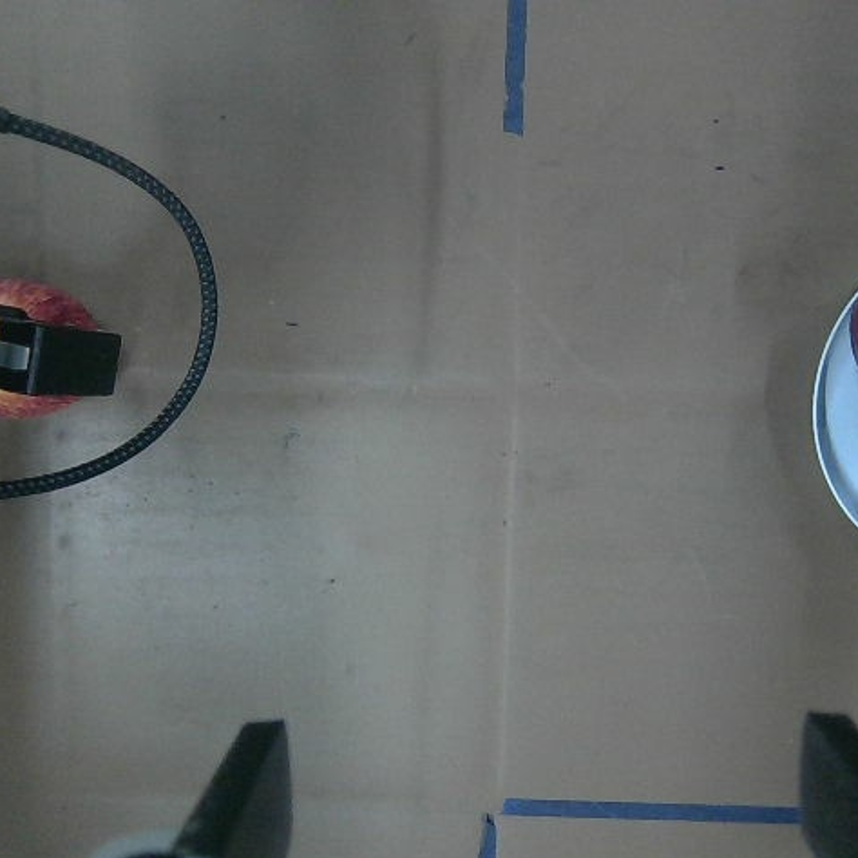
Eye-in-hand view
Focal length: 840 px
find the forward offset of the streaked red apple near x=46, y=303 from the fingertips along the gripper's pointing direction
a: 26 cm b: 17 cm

a: 26 cm

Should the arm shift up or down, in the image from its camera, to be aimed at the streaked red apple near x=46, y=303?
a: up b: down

a: up

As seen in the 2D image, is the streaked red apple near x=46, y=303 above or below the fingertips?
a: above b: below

a: above

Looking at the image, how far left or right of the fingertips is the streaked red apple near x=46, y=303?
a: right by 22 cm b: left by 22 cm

b: left by 22 cm

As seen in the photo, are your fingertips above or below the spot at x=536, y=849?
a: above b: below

a: above

